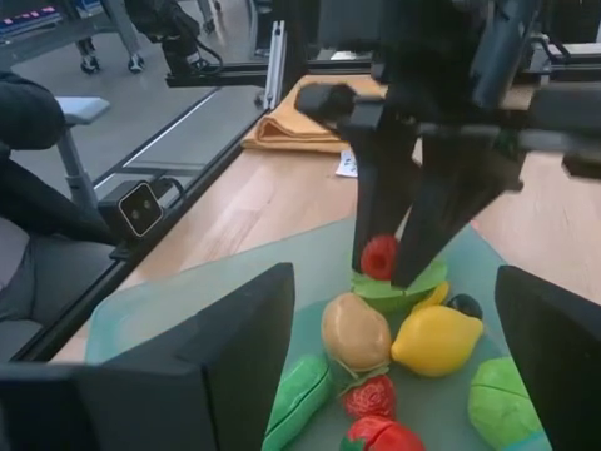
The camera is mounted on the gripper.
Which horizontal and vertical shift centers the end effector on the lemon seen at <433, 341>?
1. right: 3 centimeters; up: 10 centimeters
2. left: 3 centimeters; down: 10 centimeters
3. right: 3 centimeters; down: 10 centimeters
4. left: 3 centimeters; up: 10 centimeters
3
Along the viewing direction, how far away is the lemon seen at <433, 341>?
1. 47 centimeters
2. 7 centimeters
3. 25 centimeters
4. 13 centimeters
3
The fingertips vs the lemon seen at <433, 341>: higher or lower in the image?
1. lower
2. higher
2
